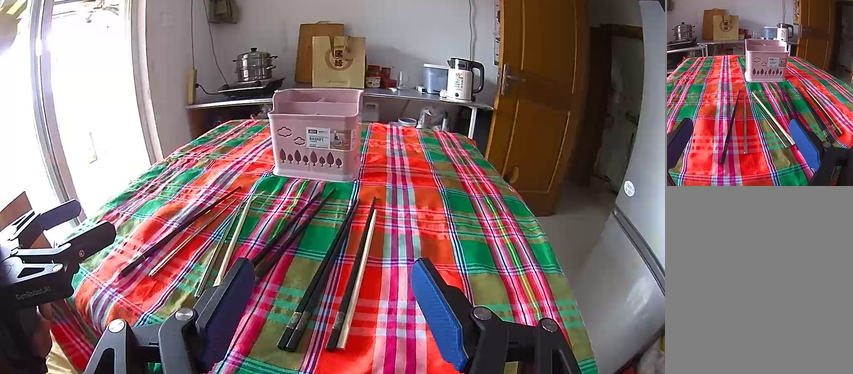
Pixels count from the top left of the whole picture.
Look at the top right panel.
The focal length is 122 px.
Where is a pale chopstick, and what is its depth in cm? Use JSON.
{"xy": [772, 117], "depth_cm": 26.1}
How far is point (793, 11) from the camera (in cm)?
160.5
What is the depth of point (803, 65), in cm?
61.8
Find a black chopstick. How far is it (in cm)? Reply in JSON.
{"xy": [730, 127], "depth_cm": 23.7}
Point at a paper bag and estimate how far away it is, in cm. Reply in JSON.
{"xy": [726, 28], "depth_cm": 137.8}
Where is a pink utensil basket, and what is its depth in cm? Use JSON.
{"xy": [766, 60], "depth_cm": 39.9}
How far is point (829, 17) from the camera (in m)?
1.323
